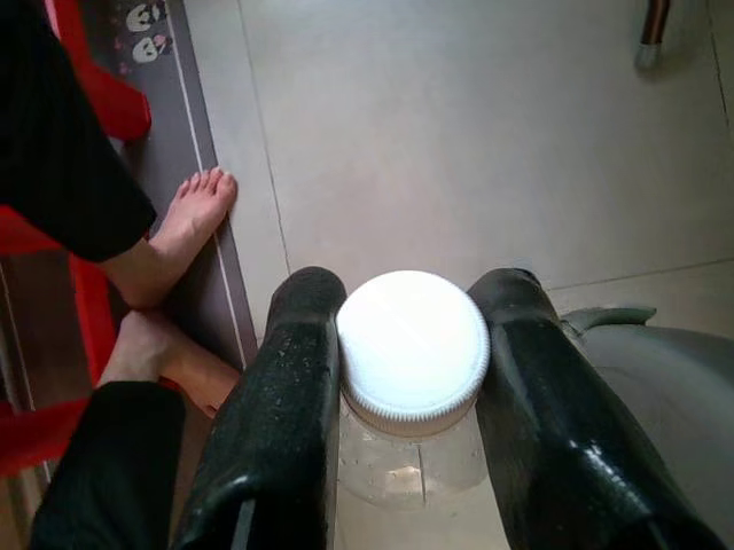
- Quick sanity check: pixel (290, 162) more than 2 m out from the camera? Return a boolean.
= False
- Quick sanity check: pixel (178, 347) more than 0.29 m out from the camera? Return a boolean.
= True
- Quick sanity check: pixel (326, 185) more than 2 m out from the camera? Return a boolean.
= False
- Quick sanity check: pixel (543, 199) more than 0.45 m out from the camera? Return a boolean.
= True
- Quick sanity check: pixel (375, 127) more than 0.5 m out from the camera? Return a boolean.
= True
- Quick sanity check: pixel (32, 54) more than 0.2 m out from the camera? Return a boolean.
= True
